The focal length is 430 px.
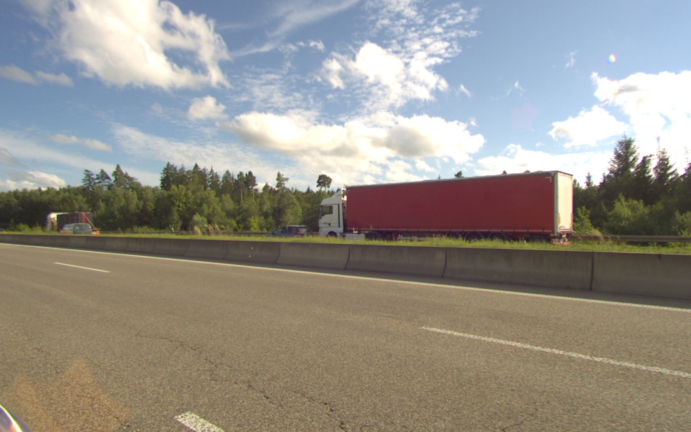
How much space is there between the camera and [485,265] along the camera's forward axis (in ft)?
34.3

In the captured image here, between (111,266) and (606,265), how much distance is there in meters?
16.2

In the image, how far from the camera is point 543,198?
20.3 meters

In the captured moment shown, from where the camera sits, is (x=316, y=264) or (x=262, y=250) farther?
(x=262, y=250)

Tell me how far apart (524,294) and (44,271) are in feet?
50.9

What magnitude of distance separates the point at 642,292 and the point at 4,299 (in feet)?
42.1

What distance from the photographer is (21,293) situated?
985cm

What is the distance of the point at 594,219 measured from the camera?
18.8m

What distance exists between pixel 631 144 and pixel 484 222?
2451 inches

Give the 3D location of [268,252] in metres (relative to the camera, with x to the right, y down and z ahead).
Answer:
(-2.92, 1.35, 16.36)

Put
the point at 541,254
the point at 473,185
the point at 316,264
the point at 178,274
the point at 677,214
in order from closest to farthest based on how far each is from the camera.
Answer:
the point at 541,254 < the point at 178,274 < the point at 316,264 < the point at 473,185 < the point at 677,214

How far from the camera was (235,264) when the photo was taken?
16298 millimetres

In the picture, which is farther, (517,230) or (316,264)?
(517,230)

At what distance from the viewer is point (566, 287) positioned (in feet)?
29.4

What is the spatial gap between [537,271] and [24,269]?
17.3 meters

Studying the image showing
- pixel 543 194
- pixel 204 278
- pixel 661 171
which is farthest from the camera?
pixel 661 171

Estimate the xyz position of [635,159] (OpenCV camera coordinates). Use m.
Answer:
(47.02, -8.85, 67.84)

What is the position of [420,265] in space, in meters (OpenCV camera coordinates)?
(2.08, 1.33, 11.72)

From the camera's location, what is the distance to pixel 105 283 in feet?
37.1

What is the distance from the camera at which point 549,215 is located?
20100 mm

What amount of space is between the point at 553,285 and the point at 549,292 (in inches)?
30.5

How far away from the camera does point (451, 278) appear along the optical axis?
428 inches
